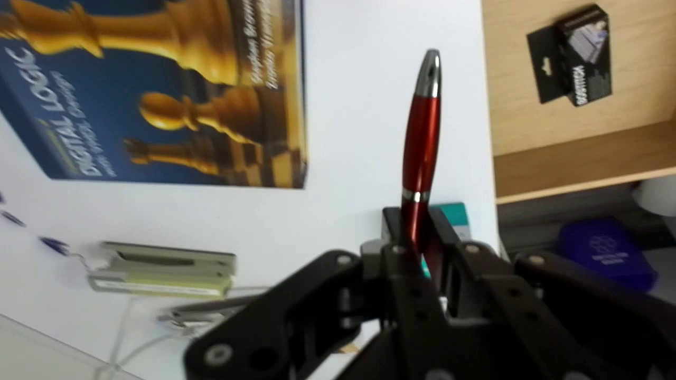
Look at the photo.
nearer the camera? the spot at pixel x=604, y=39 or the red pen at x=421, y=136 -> The red pen at x=421, y=136
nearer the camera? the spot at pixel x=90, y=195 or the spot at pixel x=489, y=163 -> The spot at pixel x=489, y=163
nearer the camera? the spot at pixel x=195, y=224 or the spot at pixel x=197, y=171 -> The spot at pixel x=197, y=171
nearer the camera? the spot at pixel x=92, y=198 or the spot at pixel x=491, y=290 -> The spot at pixel x=491, y=290
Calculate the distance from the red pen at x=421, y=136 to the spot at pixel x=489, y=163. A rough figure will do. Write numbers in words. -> Two hundred sixty-nine millimetres
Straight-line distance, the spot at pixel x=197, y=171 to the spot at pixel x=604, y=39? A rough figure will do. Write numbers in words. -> Four hundred fifty-seven millimetres
